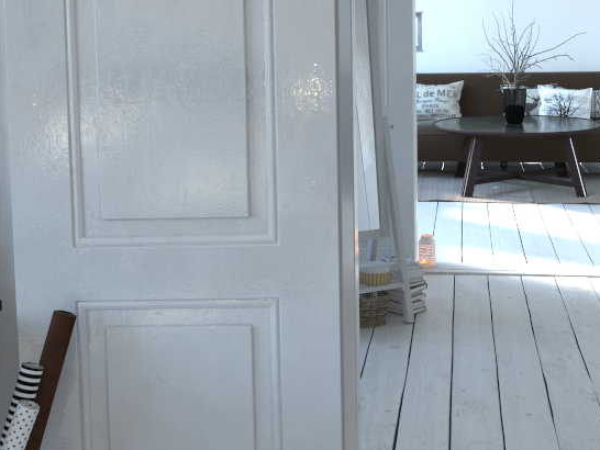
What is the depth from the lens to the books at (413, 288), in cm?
446.4
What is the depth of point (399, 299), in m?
4.463
